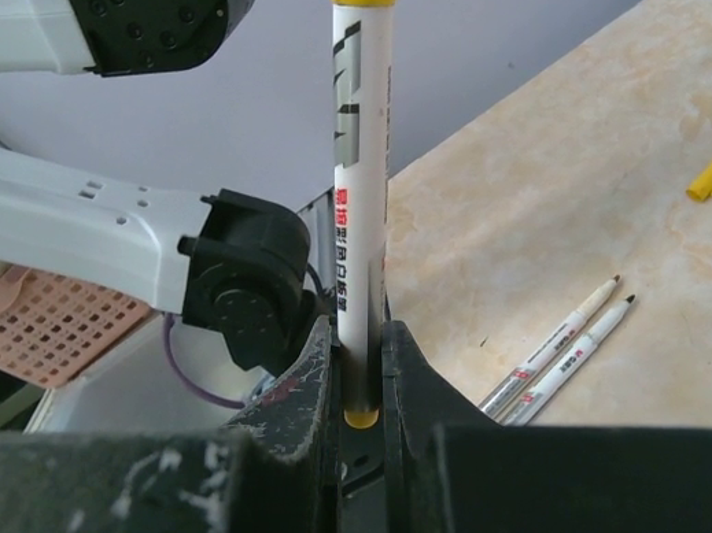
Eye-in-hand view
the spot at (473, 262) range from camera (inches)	16
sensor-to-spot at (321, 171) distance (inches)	26
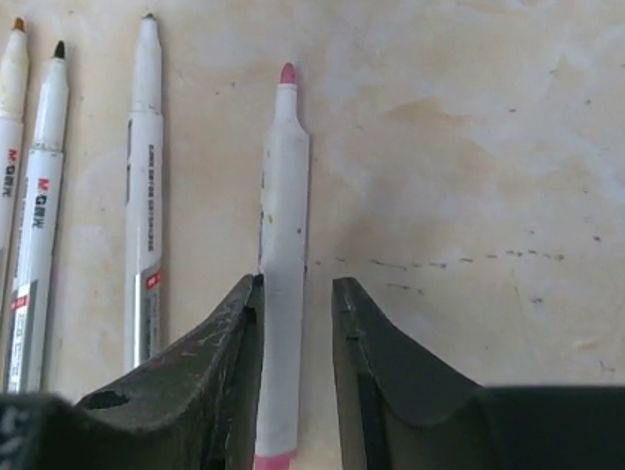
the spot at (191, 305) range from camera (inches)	7
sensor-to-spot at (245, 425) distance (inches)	5
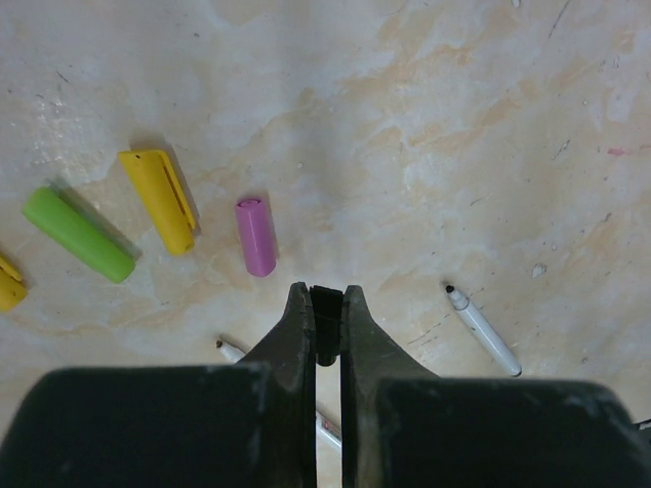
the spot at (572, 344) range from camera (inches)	10
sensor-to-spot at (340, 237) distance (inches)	7
